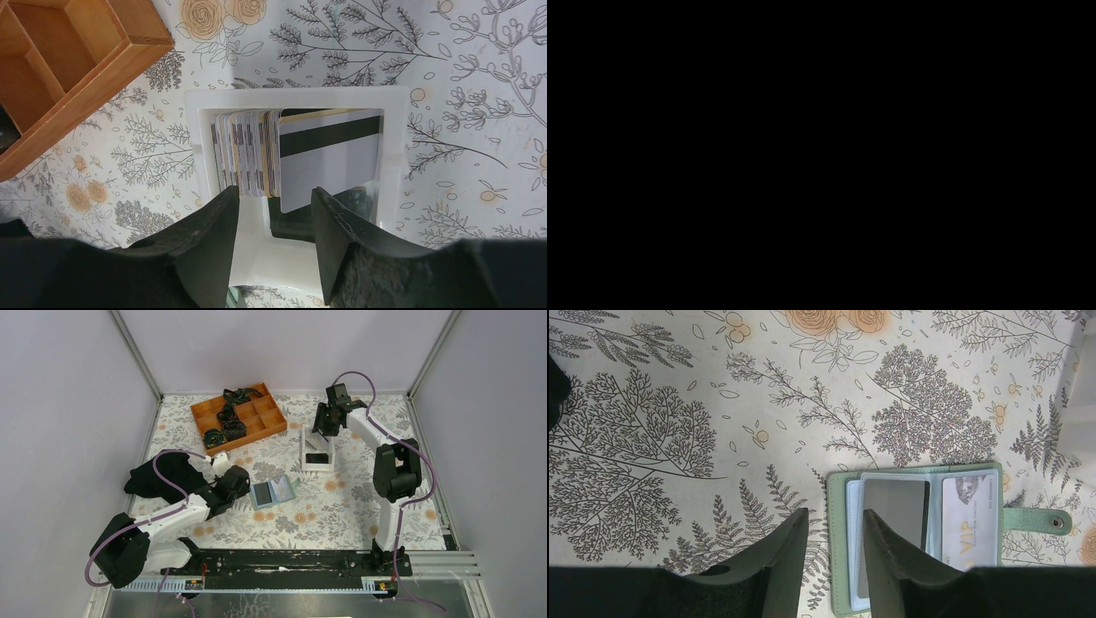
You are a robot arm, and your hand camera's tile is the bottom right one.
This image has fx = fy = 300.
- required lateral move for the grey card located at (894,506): Right.
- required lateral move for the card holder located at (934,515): Right.
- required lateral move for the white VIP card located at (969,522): Right.
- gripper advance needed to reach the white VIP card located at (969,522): 43 mm.
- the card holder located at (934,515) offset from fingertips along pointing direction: 40 mm.
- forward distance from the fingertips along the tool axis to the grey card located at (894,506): 40 mm.
